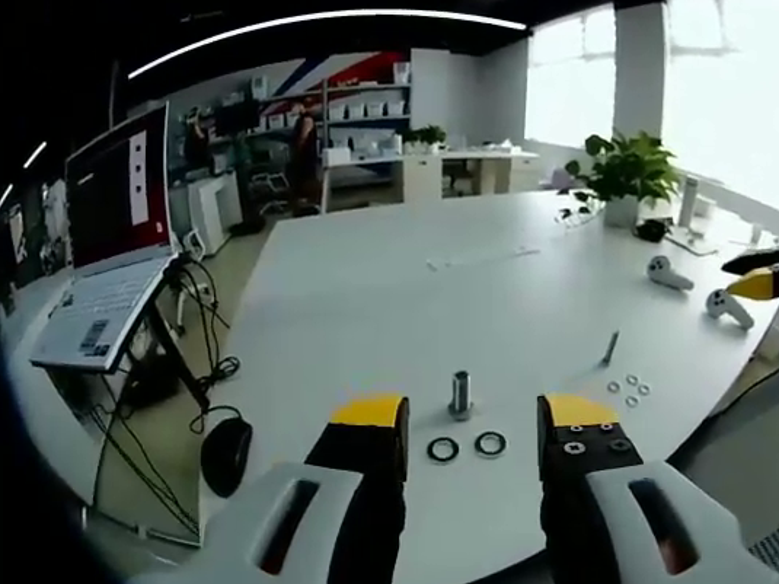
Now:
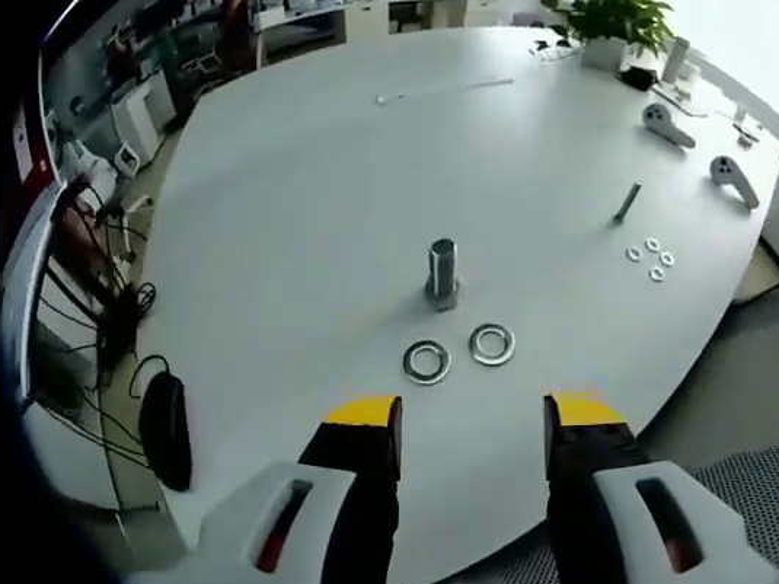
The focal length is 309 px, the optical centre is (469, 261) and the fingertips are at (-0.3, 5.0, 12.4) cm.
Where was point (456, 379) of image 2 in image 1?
[463, 463]
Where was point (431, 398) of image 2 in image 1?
[444, 473]
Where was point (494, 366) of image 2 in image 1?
[492, 458]
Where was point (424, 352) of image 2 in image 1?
[443, 444]
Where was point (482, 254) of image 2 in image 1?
[493, 386]
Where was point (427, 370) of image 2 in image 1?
[443, 455]
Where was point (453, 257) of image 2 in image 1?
[467, 383]
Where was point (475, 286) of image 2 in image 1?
[485, 406]
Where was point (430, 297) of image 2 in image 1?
[451, 411]
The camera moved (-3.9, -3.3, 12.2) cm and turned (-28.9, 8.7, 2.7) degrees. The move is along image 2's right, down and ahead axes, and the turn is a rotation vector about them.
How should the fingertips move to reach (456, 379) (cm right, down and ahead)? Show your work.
Match in image 1: (463, 463)
Lens distortion: too large to triangulate
Depth by eye ≈ 22.0 cm
Right of the camera ≈ -1.0 cm
Down from the camera ≈ 8.9 cm
From the fingertips = (right, down, depth) − fingertips = (-1.0, 8.9, 22.0) − (-0.3, 5.0, 12.4) = (-0.7, 3.9, 9.6) cm
Between the fingers? no
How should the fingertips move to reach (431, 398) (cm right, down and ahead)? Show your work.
Match in image 1: (444, 473)
Lens distortion: too large to triangulate
Depth by eye ≈ 21.0 cm
Right of the camera ≈ -2.8 cm
Down from the camera ≈ 10.1 cm
From the fingertips = (right, down, depth) − fingertips = (-2.8, 10.1, 21.0) − (-0.3, 5.0, 12.4) = (-2.5, 5.1, 8.6) cm
Between the fingers? no
